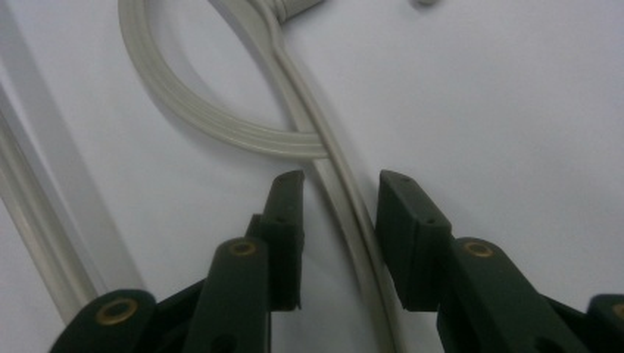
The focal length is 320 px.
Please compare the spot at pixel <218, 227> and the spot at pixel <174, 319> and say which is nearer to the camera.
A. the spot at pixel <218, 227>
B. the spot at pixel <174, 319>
B. the spot at pixel <174, 319>
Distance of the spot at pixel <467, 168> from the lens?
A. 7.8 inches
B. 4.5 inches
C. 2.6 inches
B. 4.5 inches
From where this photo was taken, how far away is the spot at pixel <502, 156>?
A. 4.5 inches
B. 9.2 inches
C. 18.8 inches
A. 4.5 inches
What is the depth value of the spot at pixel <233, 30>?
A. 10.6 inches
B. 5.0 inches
B. 5.0 inches
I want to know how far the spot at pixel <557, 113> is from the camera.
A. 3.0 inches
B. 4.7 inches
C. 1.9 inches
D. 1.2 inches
B. 4.7 inches
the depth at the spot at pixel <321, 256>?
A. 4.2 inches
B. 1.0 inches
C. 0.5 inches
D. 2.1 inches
A. 4.2 inches
